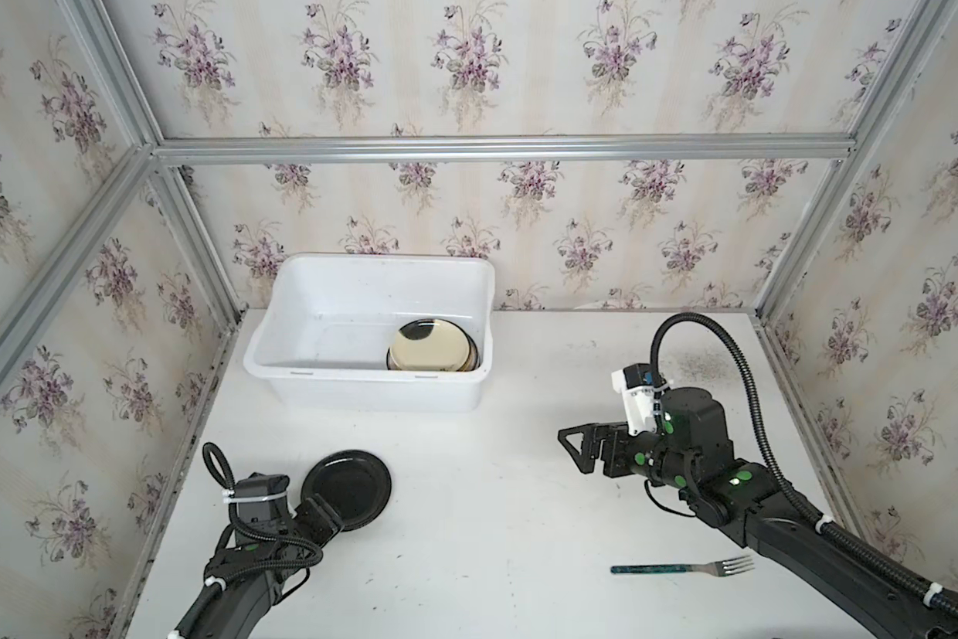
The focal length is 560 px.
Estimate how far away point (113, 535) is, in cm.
86.8
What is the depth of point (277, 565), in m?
0.635
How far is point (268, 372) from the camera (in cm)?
94.3
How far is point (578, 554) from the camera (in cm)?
89.2
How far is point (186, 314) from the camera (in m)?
1.104
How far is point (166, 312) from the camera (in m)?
1.037
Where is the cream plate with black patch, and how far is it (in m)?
(422, 345), 1.103 m
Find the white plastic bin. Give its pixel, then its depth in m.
(320, 340), 1.190 m
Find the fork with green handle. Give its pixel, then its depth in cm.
(732, 565), 87.2 cm
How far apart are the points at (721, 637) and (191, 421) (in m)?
1.000
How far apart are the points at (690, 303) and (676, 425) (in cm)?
72.9
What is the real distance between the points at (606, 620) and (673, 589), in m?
0.118
